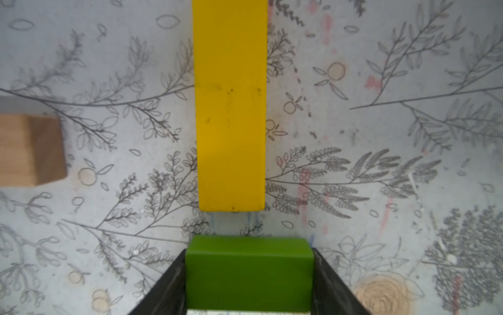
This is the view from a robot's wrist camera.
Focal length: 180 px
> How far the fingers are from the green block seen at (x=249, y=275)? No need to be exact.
14 mm
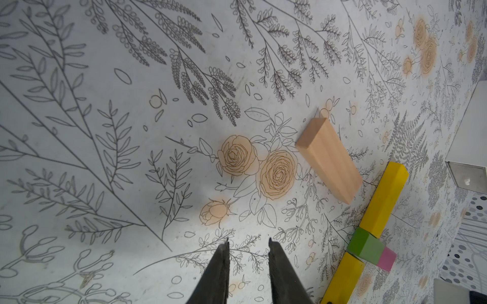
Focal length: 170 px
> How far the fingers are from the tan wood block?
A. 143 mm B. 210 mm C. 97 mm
C
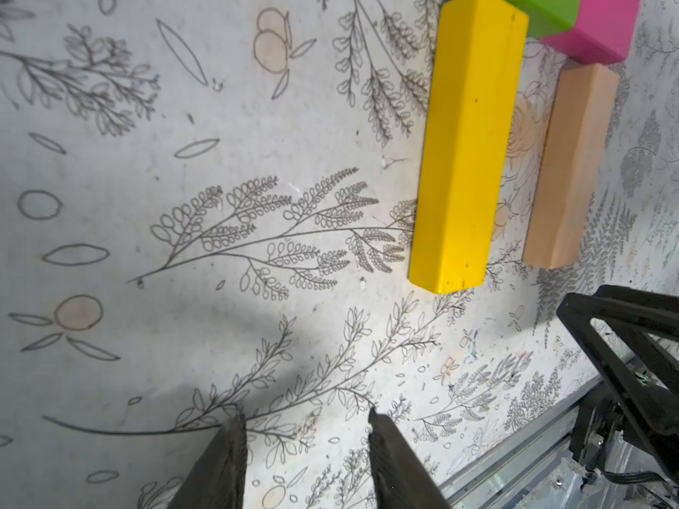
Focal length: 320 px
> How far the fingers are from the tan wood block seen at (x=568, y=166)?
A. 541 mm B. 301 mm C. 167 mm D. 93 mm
C
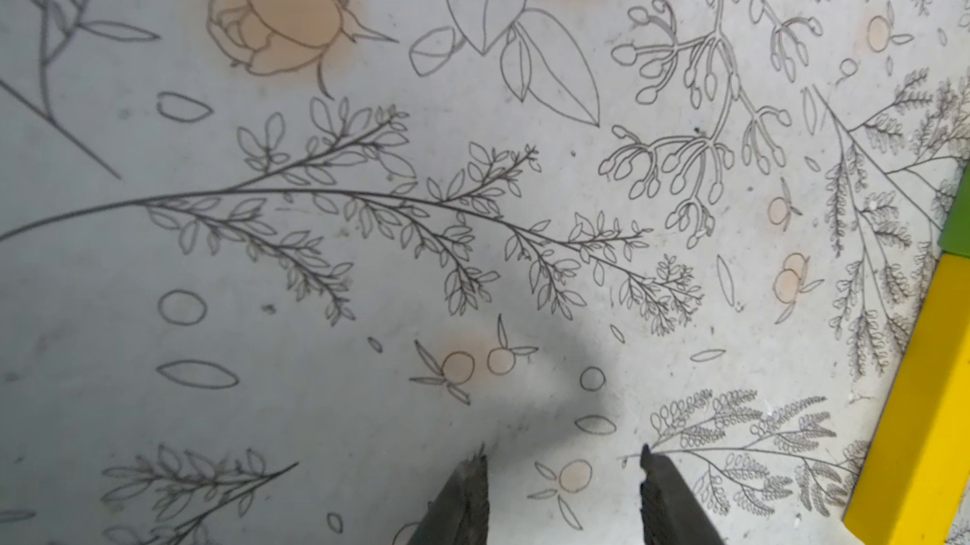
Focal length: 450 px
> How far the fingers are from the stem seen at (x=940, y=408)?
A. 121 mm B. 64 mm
A
